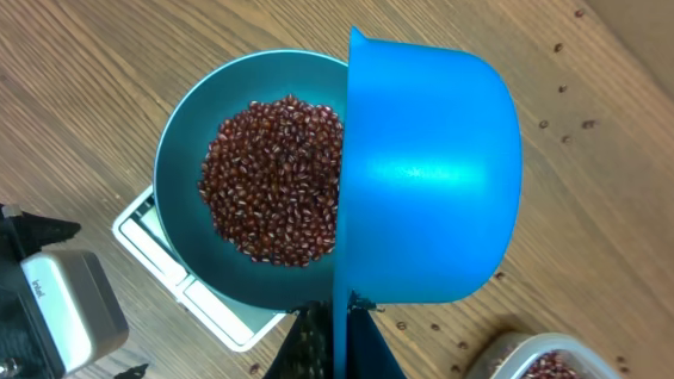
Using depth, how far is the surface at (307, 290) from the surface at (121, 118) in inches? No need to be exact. 8 inches.
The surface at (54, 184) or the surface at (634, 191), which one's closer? The surface at (54, 184).
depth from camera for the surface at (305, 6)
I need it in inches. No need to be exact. 14 inches.
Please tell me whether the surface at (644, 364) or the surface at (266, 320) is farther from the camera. The surface at (644, 364).
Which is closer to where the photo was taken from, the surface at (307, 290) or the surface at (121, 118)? The surface at (307, 290).
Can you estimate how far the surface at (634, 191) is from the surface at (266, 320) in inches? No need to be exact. 15 inches.
